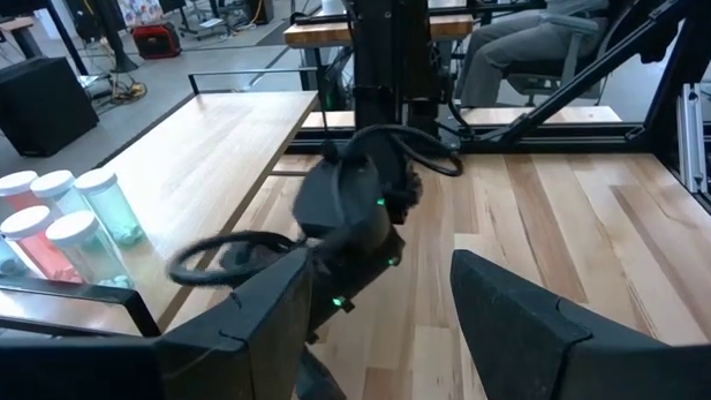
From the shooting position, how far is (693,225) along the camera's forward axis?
0.450 metres

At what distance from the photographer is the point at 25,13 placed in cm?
317.7

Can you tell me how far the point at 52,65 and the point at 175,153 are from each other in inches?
130.71

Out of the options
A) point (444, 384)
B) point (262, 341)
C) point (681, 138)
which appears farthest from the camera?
point (681, 138)

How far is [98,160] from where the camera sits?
8.499 ft

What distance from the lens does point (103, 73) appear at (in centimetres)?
367.3

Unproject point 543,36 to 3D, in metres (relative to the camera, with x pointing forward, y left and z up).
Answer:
(1.314, -0.665, 0.579)

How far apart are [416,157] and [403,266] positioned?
8.01 inches

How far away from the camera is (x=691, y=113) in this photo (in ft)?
1.677

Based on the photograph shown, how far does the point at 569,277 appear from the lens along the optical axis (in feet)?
1.334

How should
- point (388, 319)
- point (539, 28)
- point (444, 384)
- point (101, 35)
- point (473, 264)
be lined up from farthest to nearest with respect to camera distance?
1. point (101, 35)
2. point (539, 28)
3. point (388, 319)
4. point (444, 384)
5. point (473, 264)

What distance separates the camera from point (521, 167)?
584mm

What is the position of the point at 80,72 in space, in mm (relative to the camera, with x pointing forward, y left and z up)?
(3579, 2668, 1239)

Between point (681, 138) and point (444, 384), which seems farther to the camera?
point (681, 138)

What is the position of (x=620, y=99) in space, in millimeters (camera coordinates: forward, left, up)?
(740, -530, 201)

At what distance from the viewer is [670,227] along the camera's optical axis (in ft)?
1.476

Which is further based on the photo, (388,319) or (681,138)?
(681,138)

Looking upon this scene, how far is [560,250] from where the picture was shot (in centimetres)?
43.9

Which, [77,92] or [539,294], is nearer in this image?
[539,294]

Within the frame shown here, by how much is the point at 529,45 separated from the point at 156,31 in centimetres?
427.8

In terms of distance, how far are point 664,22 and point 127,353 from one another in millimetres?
653

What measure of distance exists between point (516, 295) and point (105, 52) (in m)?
4.897

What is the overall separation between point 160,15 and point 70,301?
5523 mm
